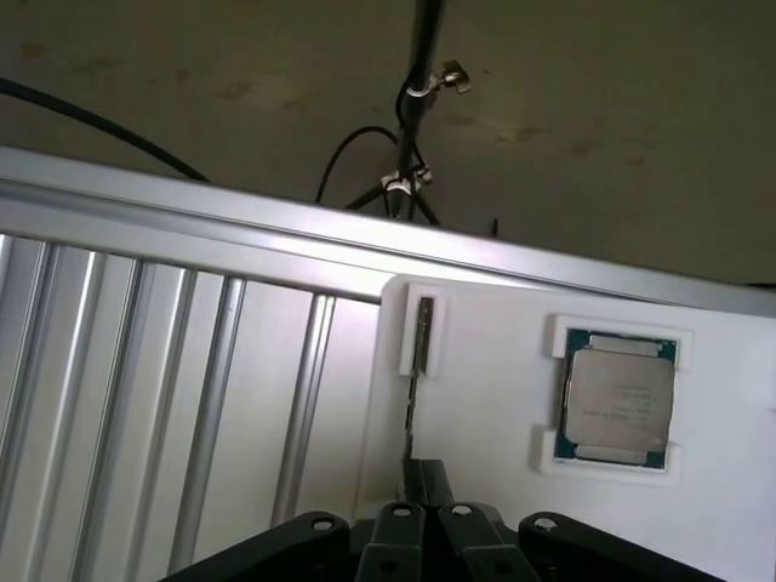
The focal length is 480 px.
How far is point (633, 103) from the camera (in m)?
1.14
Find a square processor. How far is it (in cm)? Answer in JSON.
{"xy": [618, 378], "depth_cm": 18.9}
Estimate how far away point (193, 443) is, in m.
0.21
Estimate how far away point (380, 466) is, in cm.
20.2
